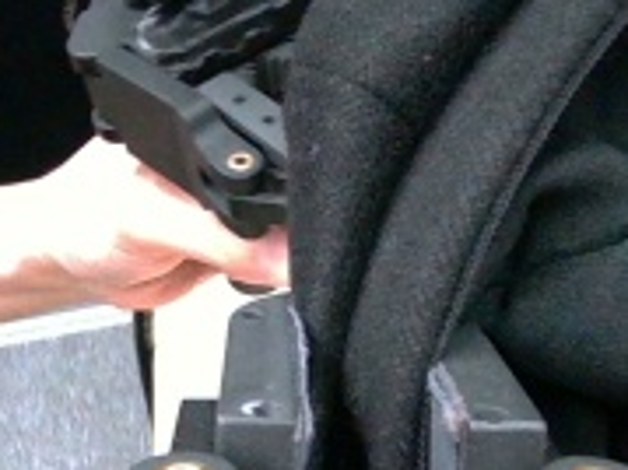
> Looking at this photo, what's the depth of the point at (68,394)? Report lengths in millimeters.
1110 mm
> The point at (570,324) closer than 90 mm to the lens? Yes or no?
no
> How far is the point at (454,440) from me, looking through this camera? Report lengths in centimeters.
7.2 cm
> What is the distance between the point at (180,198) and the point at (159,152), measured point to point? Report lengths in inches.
0.7 in
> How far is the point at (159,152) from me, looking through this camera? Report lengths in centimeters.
18.7 cm
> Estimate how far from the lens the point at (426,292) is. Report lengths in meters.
0.083 m
